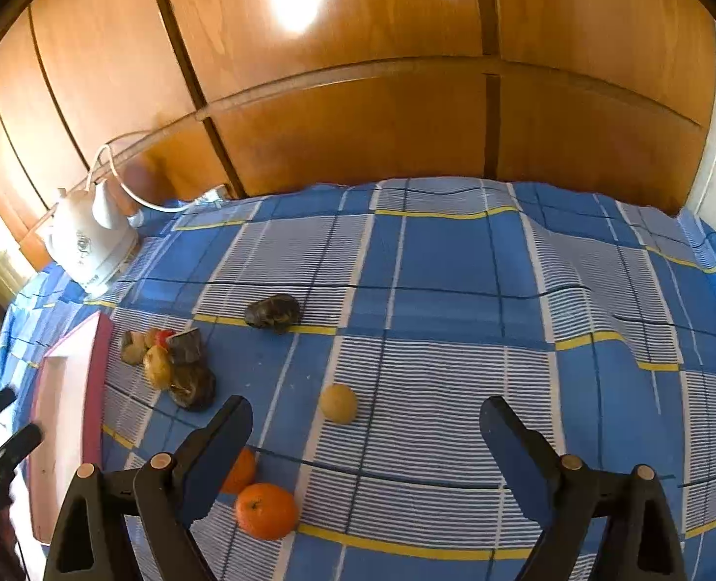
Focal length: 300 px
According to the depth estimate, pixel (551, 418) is six inches from the camera.
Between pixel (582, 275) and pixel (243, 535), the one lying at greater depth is pixel (582, 275).
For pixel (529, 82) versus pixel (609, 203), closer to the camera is pixel (529, 82).
